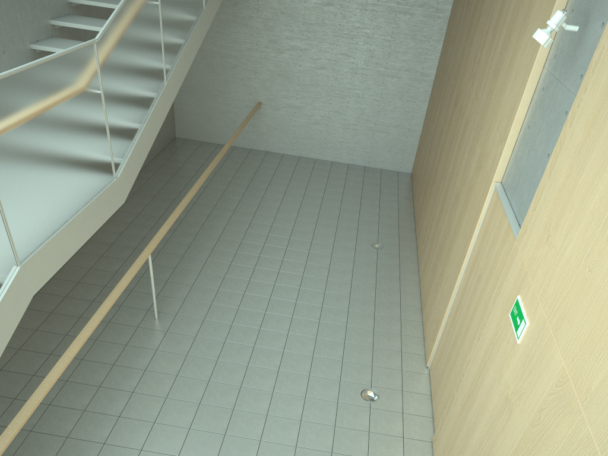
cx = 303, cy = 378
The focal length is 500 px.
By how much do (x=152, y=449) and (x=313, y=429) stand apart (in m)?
1.43

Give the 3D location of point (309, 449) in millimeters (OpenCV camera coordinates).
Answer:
(45, 629, 4487)

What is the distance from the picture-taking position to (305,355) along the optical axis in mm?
5443

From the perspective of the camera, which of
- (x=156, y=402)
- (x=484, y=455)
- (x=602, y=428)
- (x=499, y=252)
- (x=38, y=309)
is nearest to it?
(x=602, y=428)

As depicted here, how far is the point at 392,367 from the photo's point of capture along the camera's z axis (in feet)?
17.8

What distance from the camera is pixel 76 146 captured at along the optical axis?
3671 mm

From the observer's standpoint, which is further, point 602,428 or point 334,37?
point 334,37

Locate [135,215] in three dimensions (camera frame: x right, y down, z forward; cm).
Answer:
(-247, -239, 739)

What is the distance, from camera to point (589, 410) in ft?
6.95

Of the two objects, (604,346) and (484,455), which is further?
(484,455)

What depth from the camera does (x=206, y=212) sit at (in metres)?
7.71

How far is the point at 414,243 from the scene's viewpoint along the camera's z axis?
25.2 feet

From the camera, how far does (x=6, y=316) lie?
3167 millimetres

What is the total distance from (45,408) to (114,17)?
10.6 ft

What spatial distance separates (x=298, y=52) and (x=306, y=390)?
687 cm

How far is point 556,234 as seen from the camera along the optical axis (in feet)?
8.96

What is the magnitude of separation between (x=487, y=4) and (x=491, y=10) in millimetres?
387

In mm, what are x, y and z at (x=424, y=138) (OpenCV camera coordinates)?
(2087, -4152, 8713)

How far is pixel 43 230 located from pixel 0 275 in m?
0.53

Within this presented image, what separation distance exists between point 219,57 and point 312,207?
3.43 metres

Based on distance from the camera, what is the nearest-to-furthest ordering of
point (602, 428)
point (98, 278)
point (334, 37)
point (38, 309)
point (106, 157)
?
point (602, 428)
point (106, 157)
point (38, 309)
point (98, 278)
point (334, 37)

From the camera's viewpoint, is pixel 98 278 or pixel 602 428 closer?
pixel 602 428

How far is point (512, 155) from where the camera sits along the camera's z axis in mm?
3948
